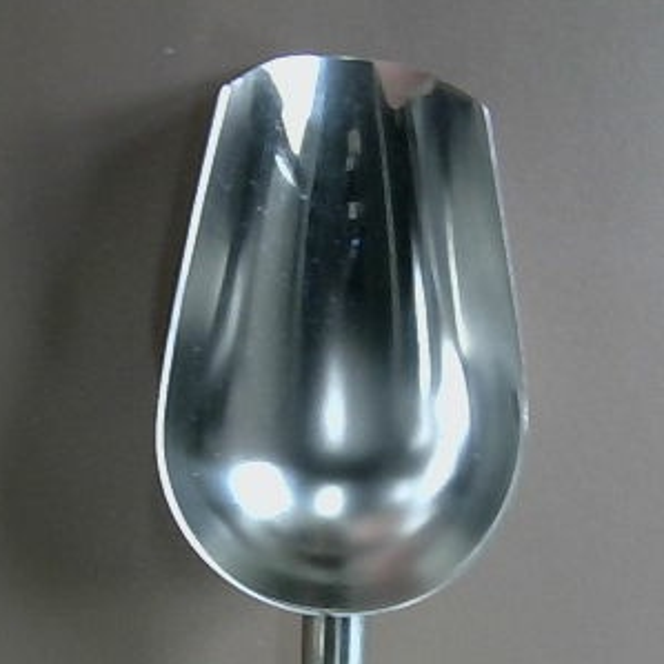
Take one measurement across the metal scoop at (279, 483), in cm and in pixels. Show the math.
Physical size ≈ 9.2 cm
Edges: (162, 466), (495, 517)
Size in the image = sqrt((495 - 162)^2 + (517 - 466)^2) = 337 px
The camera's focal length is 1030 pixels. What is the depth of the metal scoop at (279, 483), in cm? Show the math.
Depth = focal length * physical size / size in the image = 1030 * 9.2 / 337 = 28.1 cm
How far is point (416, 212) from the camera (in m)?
0.283
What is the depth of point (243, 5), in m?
0.275
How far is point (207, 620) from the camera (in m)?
0.324
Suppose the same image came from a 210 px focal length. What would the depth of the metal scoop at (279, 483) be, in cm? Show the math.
Depth = focal length * physical size / size in the image = 210 * 9.2 / 337 = 5.7 cm
